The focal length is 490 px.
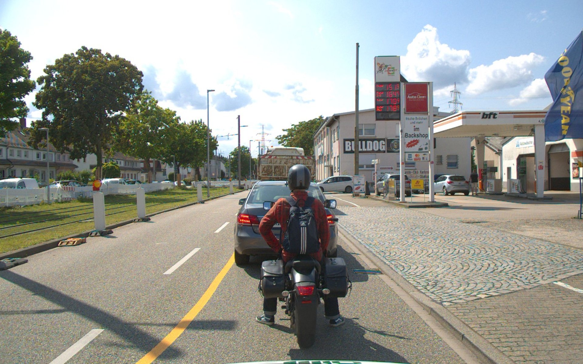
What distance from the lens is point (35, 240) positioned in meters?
12.3

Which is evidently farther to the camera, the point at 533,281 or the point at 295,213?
the point at 533,281

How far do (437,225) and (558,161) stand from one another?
3389 centimetres

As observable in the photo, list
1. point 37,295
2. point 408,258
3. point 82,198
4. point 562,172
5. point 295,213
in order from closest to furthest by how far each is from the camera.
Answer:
point 295,213 → point 37,295 → point 408,258 → point 82,198 → point 562,172

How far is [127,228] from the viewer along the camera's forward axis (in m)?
15.9

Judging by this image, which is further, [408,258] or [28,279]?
[408,258]

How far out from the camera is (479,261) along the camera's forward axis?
8593mm

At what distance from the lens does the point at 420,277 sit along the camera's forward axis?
25.1 feet

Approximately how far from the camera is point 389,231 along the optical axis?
13.8 meters

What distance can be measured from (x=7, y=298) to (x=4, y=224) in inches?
538

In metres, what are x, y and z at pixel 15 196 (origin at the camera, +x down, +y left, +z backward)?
(0.93, 15.62, -27.28)

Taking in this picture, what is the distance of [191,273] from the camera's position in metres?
8.08

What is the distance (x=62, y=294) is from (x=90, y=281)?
829 mm

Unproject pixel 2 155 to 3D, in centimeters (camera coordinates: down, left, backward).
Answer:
(-266, 3523, -5885)

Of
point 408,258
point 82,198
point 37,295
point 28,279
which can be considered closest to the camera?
point 37,295

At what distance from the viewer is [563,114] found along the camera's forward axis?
16.9 m

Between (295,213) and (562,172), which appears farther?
(562,172)

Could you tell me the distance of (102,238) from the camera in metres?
13.5

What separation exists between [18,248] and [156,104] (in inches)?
1929

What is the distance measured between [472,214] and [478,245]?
8981 mm

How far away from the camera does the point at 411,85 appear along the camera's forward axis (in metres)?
25.6

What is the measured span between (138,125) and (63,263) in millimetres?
47618

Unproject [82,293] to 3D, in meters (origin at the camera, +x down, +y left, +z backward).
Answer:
(1.51, 2.96, -6.79)
